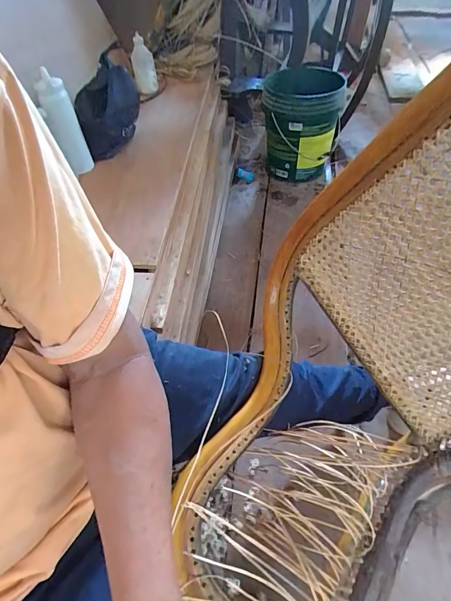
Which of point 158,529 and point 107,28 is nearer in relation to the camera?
point 158,529

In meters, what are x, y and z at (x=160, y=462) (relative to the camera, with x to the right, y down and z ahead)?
(-0.051, 0.127, 0.281)

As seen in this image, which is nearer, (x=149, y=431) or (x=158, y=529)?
(x=158, y=529)

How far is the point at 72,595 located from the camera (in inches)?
13.41

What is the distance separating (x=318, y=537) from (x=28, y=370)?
423 millimetres

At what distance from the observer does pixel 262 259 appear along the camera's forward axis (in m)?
1.238

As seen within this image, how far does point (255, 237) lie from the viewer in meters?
1.312

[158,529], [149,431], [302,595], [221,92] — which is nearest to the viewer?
[158,529]

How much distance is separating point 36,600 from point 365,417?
0.616 meters

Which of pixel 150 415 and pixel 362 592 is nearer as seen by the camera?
pixel 150 415

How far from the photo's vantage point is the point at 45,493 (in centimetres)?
29.1

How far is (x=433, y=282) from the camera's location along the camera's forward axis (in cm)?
42.2

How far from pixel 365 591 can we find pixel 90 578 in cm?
35.4

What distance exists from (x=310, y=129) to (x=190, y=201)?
59.5 centimetres

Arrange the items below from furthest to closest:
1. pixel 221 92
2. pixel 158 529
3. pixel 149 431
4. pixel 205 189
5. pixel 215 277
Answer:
pixel 221 92 → pixel 215 277 → pixel 205 189 → pixel 149 431 → pixel 158 529

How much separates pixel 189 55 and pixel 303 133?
0.547 m

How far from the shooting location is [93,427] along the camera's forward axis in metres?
0.290

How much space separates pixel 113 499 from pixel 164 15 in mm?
1665

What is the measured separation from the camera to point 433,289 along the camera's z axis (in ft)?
1.396

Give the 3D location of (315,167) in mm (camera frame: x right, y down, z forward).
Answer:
(346, -509, 1369)

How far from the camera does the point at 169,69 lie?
1302 millimetres

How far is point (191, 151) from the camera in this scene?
1.157m

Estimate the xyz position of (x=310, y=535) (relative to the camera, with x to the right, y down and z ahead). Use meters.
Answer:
(0.114, 0.312, 0.474)
